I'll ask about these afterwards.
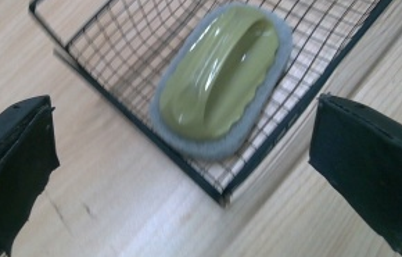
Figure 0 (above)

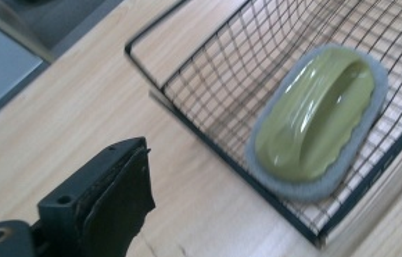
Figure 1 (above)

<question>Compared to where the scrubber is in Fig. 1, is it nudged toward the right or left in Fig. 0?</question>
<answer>left</answer>
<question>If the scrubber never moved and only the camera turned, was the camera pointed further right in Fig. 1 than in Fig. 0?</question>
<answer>no</answer>
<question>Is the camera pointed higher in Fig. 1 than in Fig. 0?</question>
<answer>yes</answer>
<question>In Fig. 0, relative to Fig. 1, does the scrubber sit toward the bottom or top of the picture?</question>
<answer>top</answer>
